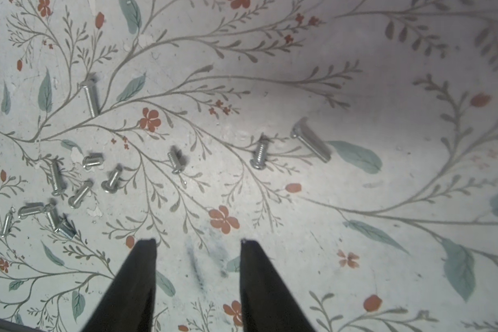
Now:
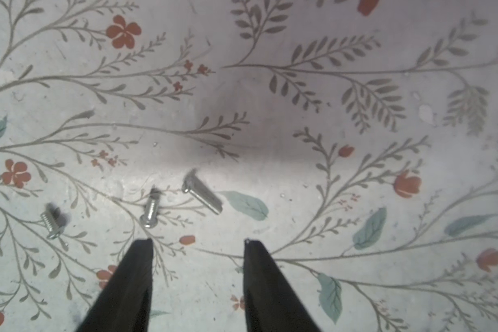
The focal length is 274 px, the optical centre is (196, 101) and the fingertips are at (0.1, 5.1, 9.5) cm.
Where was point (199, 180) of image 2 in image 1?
[308, 128]
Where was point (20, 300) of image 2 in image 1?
[147, 228]
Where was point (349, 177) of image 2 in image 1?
[484, 130]
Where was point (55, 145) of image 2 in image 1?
[181, 96]
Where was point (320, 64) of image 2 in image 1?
[447, 4]
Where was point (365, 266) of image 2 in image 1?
out of view
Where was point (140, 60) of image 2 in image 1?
[254, 17]
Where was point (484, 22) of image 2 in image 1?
out of view
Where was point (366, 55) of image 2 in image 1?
out of view
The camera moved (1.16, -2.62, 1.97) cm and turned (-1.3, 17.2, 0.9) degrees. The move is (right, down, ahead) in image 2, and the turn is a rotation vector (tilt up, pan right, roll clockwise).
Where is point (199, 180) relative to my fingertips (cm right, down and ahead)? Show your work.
Match in image 1: (308, 128)
Lens distortion: small
Without the rotation = (308, 128) rotated by (1.3, -17.2, -0.9) degrees = (220, 119)
Disparity in y = 119 - 180 = -61 px
Pixels from centre = 119 - 101 = 18 px
Depth = (focal length * move down - pixels from centre * move ahead) / disparity = (274 * (-2.62) - 18 * 1.97) / (-61) = (-717.88 - 35.46) / (-61) = -753.34 / (-61) = 12.3 cm
Right of the camera ~ 0.2 cm
Down from the camera ~ 3.3 cm
From the fingertips = (right, down, depth) - fingertips = (0.2, 3.3, 12.3) - (0.1, 5.1, 9.5) = (0.1, -1.8, 2.8) cm
Would closing now pinch that exact spot? no
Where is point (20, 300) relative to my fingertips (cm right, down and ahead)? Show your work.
Match in image 1: (147, 228)
Lens distortion: small
Without the rotation = (147, 228) rotated by (1.3, -17.2, -0.9) degrees = (58, 235)
Disparity in y = 235 - 300 = -65 px
Pixels from centre = 235 - 101 = 134 px
Depth = (focal length * move down - pixels from centre * move ahead) / disparity = (274 * (-2.62) - 134 * 1.97) / (-65) = (-717.88 - 263.98) / (-65) = -981.86 / (-65) = 15.1 cm
Right of the camera ~ -9.7 cm
Down from the camera ~ 10.2 cm
From the fingertips = (right, down, depth) - fingertips = (-9.7, 10.2, 15.1) - (0.1, 5.1, 9.5) = (-9.8, 5.1, 5.6) cm
Would closing now pinch that exact spot? no
